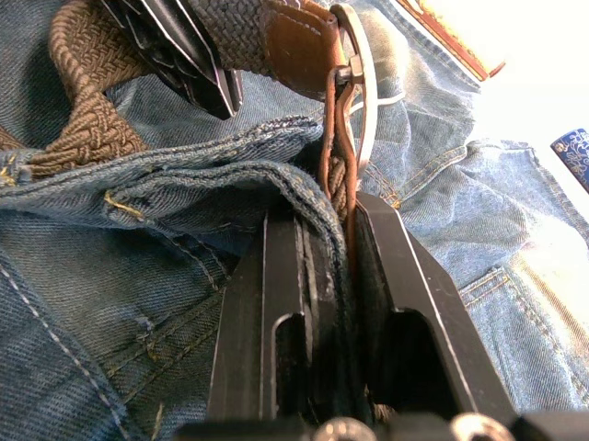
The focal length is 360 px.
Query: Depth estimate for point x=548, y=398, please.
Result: 19.0 centimeters.
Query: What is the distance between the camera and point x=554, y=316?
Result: 22.4 centimeters.
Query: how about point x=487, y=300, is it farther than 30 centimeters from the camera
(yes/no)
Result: No.
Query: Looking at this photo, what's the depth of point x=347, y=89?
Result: 8.3 centimeters.
